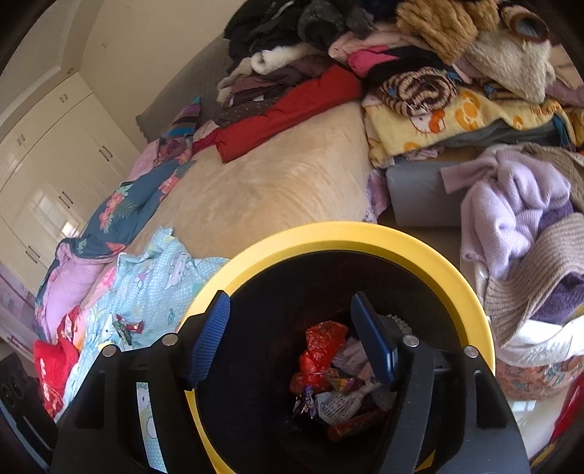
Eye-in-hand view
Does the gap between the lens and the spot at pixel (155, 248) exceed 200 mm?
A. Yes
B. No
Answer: A
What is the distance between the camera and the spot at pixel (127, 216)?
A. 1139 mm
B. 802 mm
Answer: B
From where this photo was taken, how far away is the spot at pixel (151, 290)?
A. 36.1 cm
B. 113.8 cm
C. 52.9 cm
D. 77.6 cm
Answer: A
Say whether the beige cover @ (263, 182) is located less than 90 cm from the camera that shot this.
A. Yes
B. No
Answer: A
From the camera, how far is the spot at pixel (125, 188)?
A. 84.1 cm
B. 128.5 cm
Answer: A
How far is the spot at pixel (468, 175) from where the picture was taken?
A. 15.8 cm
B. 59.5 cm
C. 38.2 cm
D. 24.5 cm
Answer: C
